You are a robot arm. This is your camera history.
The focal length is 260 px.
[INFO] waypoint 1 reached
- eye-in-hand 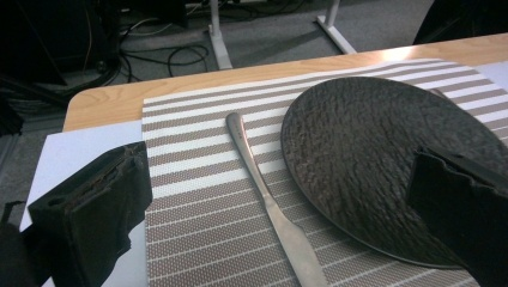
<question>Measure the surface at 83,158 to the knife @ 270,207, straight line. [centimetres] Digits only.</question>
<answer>17.8</answer>
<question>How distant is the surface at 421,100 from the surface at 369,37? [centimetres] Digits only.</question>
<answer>161.4</answer>
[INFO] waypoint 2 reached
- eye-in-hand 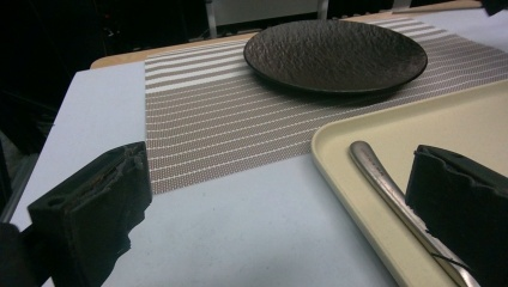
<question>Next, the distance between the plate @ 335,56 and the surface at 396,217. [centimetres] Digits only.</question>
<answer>22.8</answer>
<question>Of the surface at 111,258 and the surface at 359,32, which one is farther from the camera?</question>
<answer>surface at 359,32</answer>
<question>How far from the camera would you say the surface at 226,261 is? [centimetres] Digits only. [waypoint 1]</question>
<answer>18.6</answer>
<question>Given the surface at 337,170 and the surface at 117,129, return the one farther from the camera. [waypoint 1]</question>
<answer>surface at 117,129</answer>
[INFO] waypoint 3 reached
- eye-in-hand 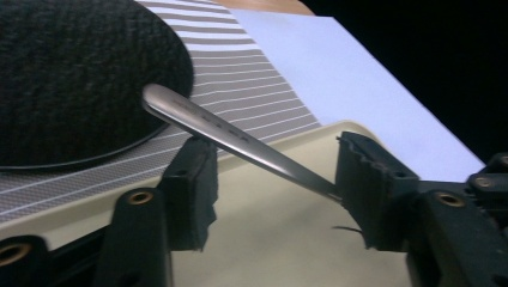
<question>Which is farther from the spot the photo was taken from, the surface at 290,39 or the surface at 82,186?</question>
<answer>surface at 290,39</answer>
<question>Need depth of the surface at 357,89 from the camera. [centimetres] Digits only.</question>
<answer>38.4</answer>
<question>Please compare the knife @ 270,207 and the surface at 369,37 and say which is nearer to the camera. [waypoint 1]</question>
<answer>knife @ 270,207</answer>
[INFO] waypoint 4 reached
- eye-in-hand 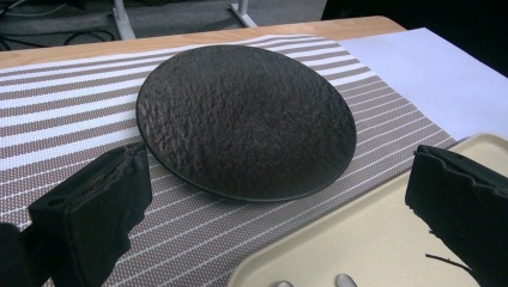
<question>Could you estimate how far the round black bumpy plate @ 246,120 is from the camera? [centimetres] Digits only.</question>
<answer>25.8</answer>
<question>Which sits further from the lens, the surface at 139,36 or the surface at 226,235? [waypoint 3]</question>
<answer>surface at 139,36</answer>
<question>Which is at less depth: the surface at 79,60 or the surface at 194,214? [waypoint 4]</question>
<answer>surface at 194,214</answer>
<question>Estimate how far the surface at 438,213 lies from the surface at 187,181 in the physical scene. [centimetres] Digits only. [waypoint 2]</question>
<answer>16.0</answer>
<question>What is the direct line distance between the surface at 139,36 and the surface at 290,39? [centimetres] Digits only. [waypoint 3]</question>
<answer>23.2</answer>
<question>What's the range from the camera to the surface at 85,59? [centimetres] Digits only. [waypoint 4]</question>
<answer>30.0</answer>
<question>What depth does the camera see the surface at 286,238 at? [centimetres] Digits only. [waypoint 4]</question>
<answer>18.1</answer>
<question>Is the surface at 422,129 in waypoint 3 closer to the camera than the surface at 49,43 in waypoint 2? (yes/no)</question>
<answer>yes</answer>
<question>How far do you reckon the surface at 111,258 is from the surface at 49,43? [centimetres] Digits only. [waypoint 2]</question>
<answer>130.2</answer>
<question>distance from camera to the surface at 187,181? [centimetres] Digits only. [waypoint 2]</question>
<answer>19.6</answer>
